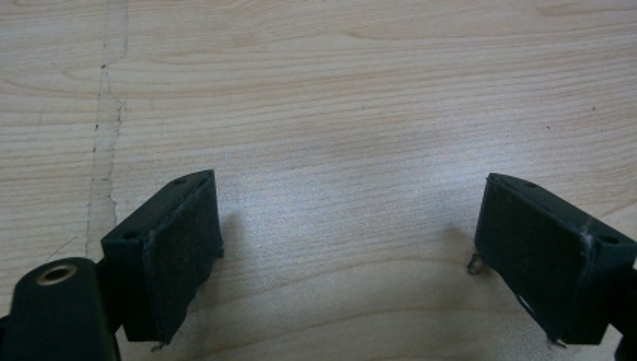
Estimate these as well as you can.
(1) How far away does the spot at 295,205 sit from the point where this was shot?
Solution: 10.7 centimetres
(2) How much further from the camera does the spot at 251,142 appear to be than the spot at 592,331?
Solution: 5.3 centimetres
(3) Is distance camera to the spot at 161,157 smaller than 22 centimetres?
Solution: yep
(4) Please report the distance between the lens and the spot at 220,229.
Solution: 9.5 centimetres
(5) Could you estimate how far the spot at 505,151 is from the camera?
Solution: 11.6 centimetres
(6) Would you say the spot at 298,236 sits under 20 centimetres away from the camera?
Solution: yep
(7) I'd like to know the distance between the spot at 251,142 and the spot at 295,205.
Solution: 3.0 centimetres
